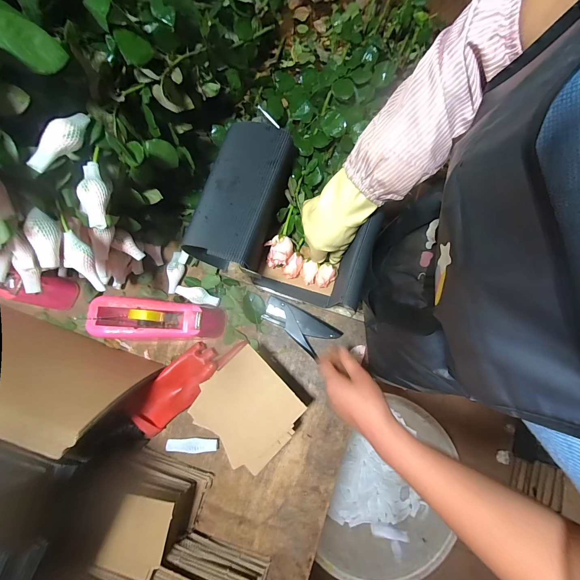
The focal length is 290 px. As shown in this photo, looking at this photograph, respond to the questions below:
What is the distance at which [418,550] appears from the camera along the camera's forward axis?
936 mm

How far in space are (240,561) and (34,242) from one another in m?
0.566

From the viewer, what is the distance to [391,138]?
0.333 m

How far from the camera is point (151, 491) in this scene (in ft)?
1.456

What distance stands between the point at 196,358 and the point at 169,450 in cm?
16.6

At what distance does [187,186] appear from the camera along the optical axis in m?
0.584

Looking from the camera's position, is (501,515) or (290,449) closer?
(501,515)

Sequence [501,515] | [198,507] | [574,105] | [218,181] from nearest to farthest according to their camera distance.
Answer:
[574,105] → [501,515] → [218,181] → [198,507]

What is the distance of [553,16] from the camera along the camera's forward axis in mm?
213

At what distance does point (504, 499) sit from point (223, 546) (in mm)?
445

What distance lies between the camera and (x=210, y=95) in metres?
0.507

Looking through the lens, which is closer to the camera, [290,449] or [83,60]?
[83,60]

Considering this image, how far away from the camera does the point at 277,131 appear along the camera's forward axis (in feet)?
1.396

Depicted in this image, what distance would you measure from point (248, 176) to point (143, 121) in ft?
0.563

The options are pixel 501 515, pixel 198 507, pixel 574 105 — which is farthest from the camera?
pixel 198 507

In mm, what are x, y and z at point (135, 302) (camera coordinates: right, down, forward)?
(-260, 20, 493)

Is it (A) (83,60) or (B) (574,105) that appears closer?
(B) (574,105)

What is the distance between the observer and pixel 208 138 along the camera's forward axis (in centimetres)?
58.7

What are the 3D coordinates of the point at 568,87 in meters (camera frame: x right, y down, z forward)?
(0.160, -0.116, 0.159)

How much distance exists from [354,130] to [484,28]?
255 millimetres

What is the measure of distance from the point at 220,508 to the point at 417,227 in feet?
1.867

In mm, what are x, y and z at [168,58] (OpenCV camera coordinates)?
(-178, -342, 420)

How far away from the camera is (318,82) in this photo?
565mm
